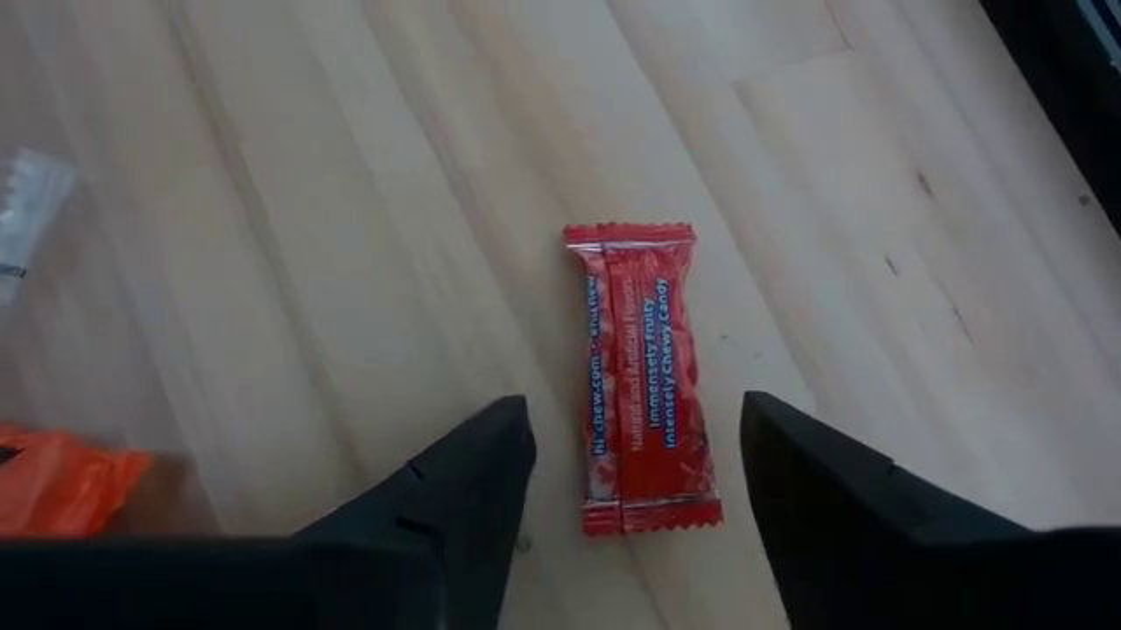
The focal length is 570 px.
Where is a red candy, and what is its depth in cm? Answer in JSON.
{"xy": [652, 483], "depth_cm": 10.6}
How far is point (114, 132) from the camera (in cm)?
9.5
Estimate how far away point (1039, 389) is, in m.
0.145
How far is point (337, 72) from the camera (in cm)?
10.9
